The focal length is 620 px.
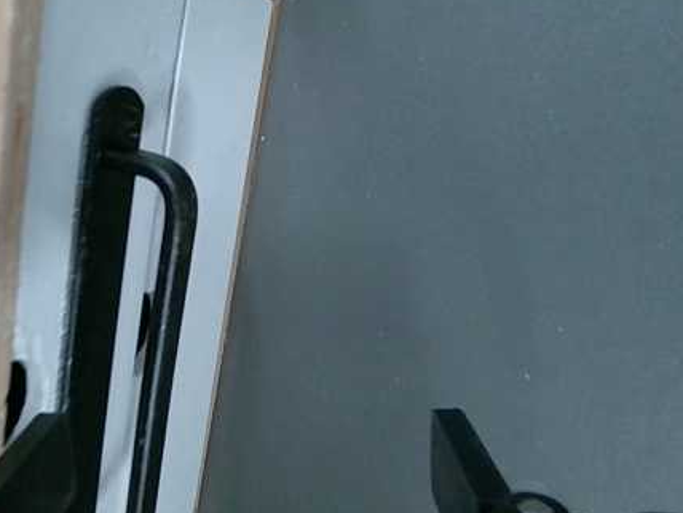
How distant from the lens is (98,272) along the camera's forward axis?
0.213 meters

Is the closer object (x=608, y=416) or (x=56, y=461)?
(x=56, y=461)

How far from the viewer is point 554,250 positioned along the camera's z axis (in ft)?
1.119

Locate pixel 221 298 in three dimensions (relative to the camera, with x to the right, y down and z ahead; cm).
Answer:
(-7.0, 2.4, 35.6)

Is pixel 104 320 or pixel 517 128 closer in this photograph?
pixel 104 320

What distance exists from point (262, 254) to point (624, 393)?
0.215m

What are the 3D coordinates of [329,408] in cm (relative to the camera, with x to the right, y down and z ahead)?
(-0.8, 9.3, 38.7)

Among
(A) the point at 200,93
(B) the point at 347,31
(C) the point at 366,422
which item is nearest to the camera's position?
(A) the point at 200,93

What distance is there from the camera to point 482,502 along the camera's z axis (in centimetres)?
11.9

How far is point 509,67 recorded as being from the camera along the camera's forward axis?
0.326 meters

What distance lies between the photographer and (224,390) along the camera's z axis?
0.400 metres

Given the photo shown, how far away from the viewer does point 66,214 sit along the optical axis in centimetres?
19.1

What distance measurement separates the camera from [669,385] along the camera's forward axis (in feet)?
1.130

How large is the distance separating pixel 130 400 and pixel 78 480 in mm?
36

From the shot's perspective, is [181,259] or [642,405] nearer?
[181,259]

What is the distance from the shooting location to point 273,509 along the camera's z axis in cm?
41.0

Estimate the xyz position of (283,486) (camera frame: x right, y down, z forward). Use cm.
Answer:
(-3.8, 14.7, 40.5)

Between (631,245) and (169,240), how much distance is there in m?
0.245

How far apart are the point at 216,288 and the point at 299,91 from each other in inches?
4.79

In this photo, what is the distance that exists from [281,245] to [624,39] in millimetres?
212

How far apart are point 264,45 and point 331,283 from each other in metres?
0.142

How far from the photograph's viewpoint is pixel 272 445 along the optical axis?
40.0 cm

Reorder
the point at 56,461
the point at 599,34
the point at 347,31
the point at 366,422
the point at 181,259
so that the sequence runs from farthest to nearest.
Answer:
the point at 366,422, the point at 347,31, the point at 599,34, the point at 181,259, the point at 56,461
